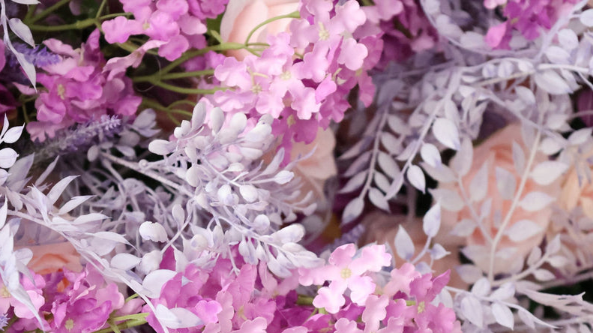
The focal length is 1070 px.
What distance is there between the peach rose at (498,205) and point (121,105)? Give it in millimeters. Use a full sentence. A string stretched from the peach rose at (498,205) to point (121,105) would measure 277 millimetres.
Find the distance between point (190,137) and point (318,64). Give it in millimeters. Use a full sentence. The actual distance between point (190,137) and point (318,64) is close to 80 millimetres.
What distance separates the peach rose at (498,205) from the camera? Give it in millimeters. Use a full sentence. The photo places the peach rose at (498,205) at a depth of 726 millimetres.
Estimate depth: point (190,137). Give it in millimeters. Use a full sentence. Point (190,137) lies at roughly 547 millimetres from the camera.
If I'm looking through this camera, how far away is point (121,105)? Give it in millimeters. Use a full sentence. The photo places point (121,105) at a depth of 605 millimetres.
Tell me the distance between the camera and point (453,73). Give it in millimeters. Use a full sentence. Measured from the camera, point (453,73) is 695 millimetres away.
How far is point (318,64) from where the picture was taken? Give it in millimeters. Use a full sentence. The camera is separated from point (318,64) by 564 millimetres.
